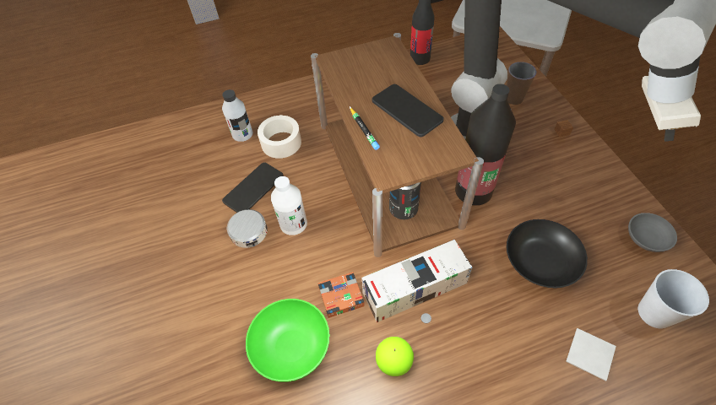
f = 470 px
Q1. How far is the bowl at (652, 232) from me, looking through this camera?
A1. The distance from the camera to the bowl at (652, 232) comes out to 1032 mm.

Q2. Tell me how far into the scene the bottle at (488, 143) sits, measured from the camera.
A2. The camera is separated from the bottle at (488, 143) by 924 mm.

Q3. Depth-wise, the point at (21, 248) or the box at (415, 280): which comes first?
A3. Comparing how far the point at (21, 248) and the box at (415, 280) are from the camera, the nearer is the box at (415, 280).

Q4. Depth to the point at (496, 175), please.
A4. The point at (496, 175) sits 1022 mm from the camera.

